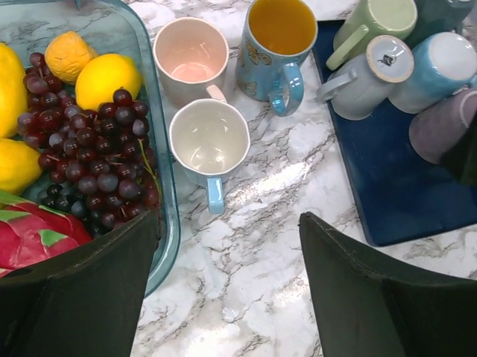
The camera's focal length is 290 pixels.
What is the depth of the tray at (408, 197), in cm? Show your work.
Actual span: about 21.4 cm
Edges: (389, 102), (427, 235)
Span in pixels = sqrt((427 - 389)^2 + (235 - 102)^2) = 138 px
Distance from the camera = focal length * actual span / span in pixels = 290 * 21.4 / 138 = 45.0 cm
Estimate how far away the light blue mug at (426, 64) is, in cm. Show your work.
Actual span: about 8.2 cm
Edges: (417, 45), (443, 98)
Span in pixels = sqrt((443 - 417)^2 + (98 - 45)^2) = 59 px
Distance from the camera = focal length * actual span / span in pixels = 290 * 8.2 / 59 = 40.3 cm
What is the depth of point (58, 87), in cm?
36.2
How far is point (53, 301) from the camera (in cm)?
6.7
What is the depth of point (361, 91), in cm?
39.0
